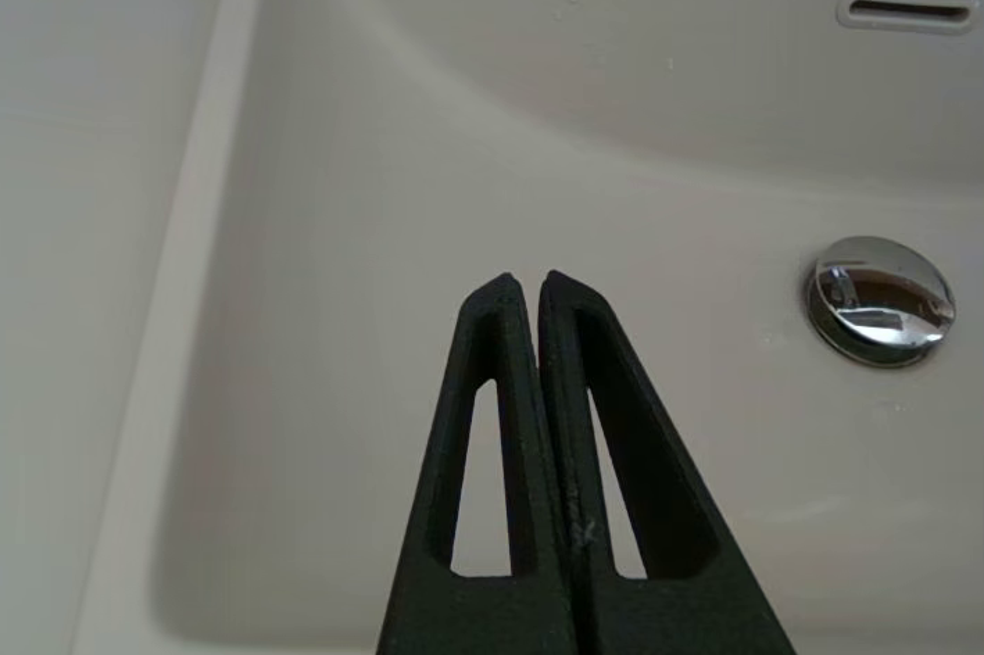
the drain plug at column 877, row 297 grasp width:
6.9 cm
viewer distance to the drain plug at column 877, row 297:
43.1 cm
